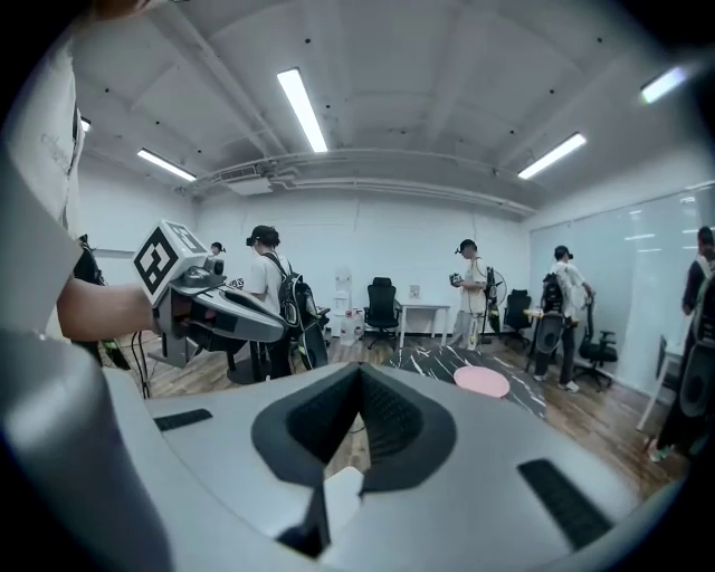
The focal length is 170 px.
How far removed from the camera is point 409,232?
307.8 cm

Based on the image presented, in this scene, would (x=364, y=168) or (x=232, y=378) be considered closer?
(x=232, y=378)

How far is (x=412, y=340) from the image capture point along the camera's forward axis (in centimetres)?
293.1

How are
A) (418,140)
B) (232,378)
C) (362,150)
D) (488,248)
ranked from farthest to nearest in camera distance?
(488,248)
(418,140)
(362,150)
(232,378)

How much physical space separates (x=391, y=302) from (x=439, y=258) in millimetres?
1268

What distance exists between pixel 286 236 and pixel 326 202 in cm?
104.7

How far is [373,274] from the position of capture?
3125 millimetres

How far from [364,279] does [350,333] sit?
1.012m

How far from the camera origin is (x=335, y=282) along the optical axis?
3.139 meters

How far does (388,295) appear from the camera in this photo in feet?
9.654

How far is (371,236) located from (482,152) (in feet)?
9.248

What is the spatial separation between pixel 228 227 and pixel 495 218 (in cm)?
597.2

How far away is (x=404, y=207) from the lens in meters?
3.073

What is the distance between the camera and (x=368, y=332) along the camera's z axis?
313.2 cm

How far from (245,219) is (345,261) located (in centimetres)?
251.2

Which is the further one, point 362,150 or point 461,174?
point 461,174

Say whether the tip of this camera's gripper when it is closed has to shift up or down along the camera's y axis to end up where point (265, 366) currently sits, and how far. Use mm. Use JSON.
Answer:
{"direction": "down", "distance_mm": 935}

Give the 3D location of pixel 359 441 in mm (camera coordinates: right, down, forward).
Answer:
(-3, 1120, 941)

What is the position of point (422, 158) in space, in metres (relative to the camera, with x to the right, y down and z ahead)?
(1.138, -2.263, 2.540)

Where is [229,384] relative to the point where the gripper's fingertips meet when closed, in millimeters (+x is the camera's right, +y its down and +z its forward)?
(-1325, 986, 1225)

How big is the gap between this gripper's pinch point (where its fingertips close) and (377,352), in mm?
2566

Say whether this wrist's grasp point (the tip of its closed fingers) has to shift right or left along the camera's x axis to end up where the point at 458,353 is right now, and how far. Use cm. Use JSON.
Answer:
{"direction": "right", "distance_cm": 61.7}

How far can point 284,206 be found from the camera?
3188 mm

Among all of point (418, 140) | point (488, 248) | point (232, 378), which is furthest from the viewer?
point (488, 248)

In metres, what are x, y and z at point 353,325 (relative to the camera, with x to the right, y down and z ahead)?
(-0.099, 0.695, 2.751)

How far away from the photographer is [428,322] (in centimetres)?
308.8

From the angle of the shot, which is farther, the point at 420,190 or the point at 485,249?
the point at 485,249
